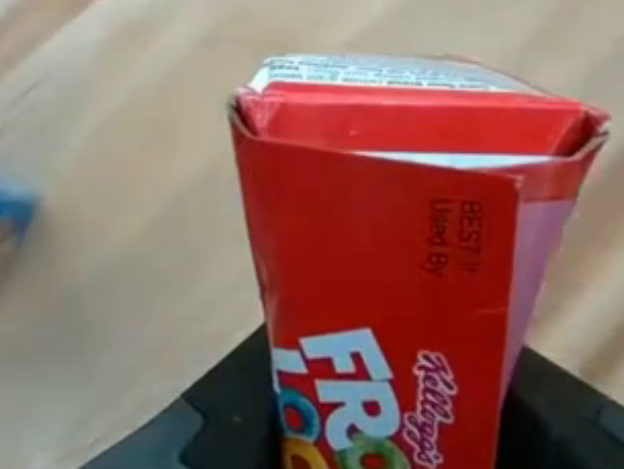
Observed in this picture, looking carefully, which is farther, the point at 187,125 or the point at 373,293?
the point at 187,125

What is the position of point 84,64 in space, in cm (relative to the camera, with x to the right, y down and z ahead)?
(-10.4, -7.8, 30.3)

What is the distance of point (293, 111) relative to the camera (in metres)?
0.064

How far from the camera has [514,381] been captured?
0.079m

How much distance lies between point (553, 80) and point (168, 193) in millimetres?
204

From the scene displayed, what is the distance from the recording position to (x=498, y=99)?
0.063m

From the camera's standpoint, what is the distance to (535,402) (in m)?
0.074

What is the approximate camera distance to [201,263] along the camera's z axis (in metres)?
0.314

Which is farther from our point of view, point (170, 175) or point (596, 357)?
point (596, 357)

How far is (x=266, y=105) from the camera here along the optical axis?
64mm

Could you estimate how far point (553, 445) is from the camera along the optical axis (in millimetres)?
68

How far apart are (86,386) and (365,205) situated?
0.906 feet

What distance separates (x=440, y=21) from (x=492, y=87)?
28.3cm

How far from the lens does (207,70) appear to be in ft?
1.025

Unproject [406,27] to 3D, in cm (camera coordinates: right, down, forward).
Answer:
(4.7, -10.3, 32.8)

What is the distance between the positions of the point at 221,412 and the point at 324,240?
0.072ft

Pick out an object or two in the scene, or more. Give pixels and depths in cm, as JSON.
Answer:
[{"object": "red cereal carton", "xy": [399, 269], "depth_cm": 6.4}]

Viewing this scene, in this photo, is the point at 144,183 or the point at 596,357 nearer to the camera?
the point at 144,183
